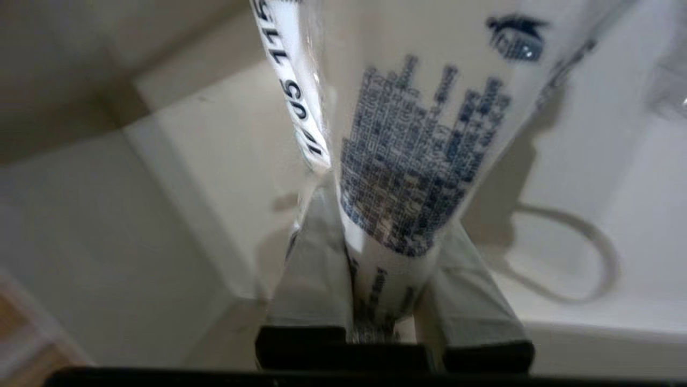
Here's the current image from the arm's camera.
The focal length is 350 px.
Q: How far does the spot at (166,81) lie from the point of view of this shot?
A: 30.8 centimeters.
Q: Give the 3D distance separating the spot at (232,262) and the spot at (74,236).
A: 15.1 centimeters.
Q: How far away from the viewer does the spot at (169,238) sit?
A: 38.8 centimeters.
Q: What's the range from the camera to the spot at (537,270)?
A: 24.4 centimeters.
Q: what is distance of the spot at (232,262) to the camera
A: 40.3 centimeters.
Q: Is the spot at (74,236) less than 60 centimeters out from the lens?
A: Yep.
